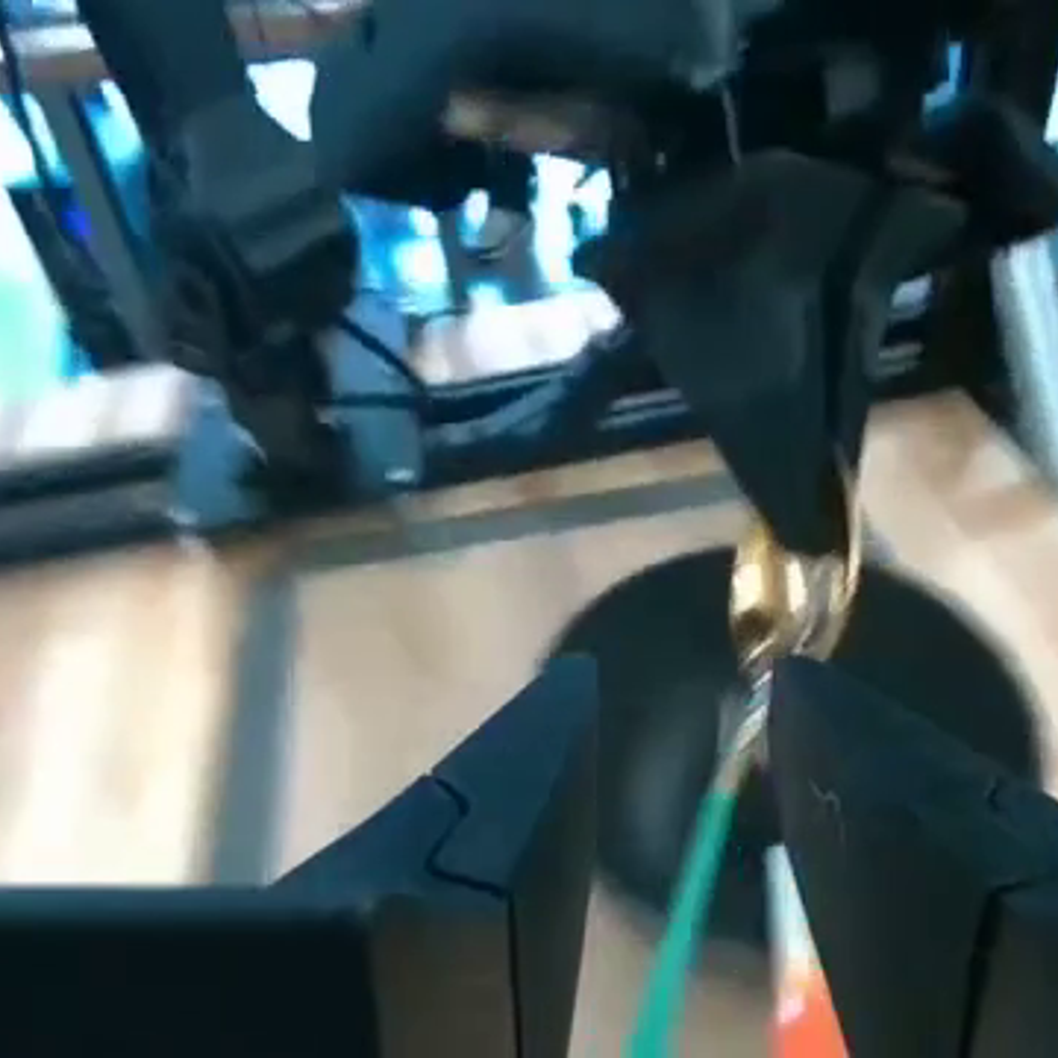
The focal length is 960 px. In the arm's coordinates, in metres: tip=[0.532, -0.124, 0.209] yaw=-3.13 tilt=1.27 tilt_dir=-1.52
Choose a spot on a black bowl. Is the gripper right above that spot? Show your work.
Black bowl: at (650, 627)
Where the gripper would land: below the image
Offset right in the image ~ -0.012 m
Offset up in the image ~ 0.178 m
Image right, in the arm's axes = (cos(yaw), sin(yaw)) = (cos(-3.13), sin(-3.13)) = (-1.000, -0.012)
Image up, in the arm's axes = (-sin(yaw), cos(yaw)) = (0.012, -1.000)
Move = offset right * image right + offset up * image up = -0.012 * (-1.000, -0.012) + 0.178 * (0.012, -1.000) = (0.014, -0.178) m
Target = tip + move = (0.532, -0.124) + (0.014, -0.178) = (0.546, -0.302) m
Distance to move = sqrt(0.014**2 + (-0.178)**2) = 0.179 m
Lined up (within 0.02 m)? 0.179 >= 0.02, so no
